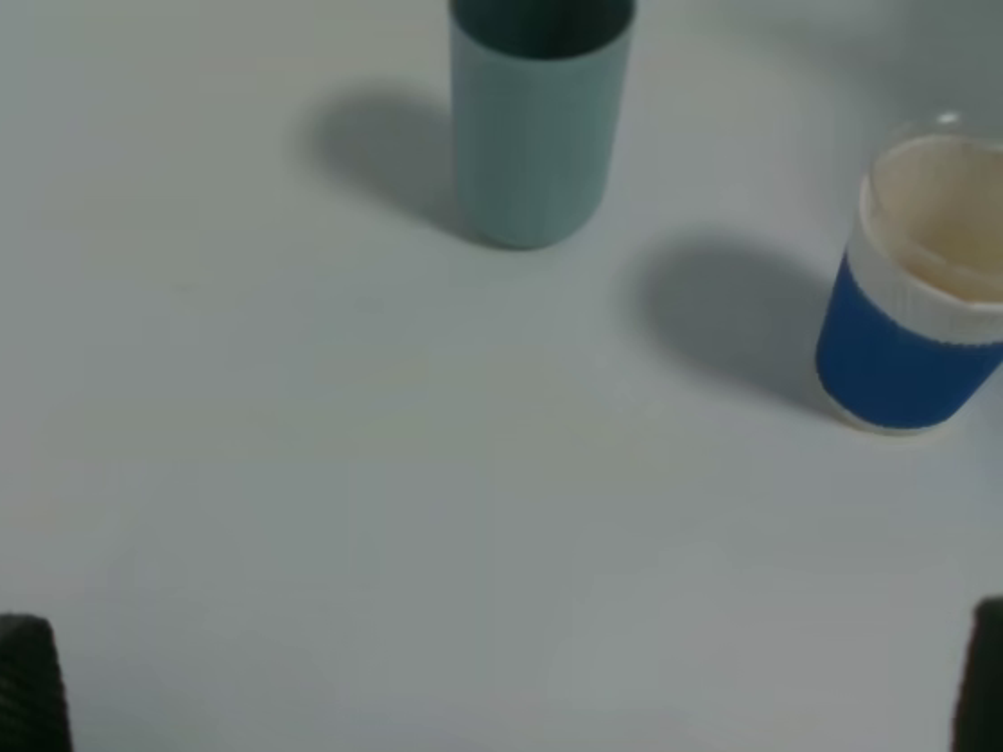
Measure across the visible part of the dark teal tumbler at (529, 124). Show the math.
Real span ~ 6.1 cm
Edge pixels: (453, 124), (616, 124)
Span in pixels = 616 - 453 = 163 px
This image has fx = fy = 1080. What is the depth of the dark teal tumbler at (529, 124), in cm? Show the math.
Distance from the camera = focal length * real span / span in pixels = 1080 * 6.1 / 163 = 40.4 cm
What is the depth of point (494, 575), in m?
0.37
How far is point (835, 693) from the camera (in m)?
0.34
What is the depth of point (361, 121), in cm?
48.8
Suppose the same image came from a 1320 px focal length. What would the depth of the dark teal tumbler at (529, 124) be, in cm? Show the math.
Distance from the camera = focal length * real span / span in pixels = 1320 * 6.1 / 163 = 49.4 cm
